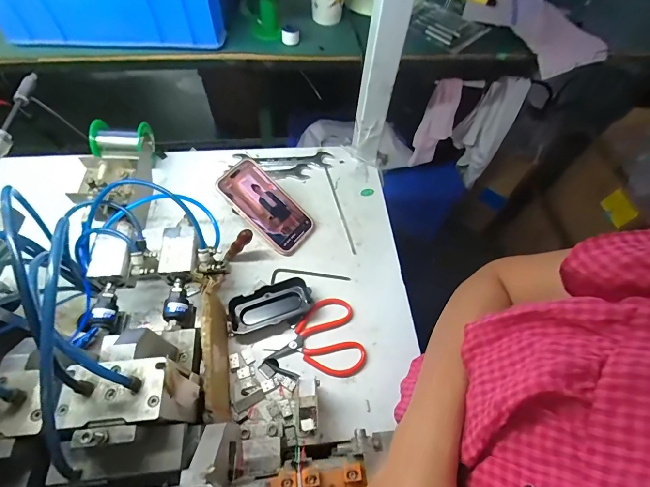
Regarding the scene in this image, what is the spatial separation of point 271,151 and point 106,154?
26.4 cm

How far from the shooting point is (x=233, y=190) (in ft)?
1.600

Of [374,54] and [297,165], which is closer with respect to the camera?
[374,54]

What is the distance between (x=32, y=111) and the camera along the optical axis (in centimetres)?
107.3

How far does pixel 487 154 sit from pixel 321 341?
0.784m

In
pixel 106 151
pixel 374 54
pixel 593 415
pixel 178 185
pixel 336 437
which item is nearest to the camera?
pixel 593 415

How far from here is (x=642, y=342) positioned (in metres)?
0.198

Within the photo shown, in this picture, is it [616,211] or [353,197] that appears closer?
[353,197]

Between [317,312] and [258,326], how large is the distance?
83 mm

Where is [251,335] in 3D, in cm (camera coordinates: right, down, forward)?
(-9.7, 12.2, 43.9)

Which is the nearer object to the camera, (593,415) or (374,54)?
(593,415)

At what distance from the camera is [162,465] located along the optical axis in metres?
0.237

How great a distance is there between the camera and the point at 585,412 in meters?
0.196

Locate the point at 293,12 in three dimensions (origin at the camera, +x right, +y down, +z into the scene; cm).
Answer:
(-6.0, -44.0, 63.0)

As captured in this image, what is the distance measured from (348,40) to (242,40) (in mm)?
175

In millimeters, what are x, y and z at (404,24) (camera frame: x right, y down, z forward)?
(100, -274, 415)

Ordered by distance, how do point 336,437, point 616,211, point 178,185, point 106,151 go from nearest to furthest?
point 336,437
point 106,151
point 178,185
point 616,211

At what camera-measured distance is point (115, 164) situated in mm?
479

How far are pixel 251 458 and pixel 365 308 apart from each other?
0.226 meters

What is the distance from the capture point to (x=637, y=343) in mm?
199

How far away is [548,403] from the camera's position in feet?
0.684

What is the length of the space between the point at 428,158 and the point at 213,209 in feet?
2.237

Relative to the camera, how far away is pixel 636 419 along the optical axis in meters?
0.180
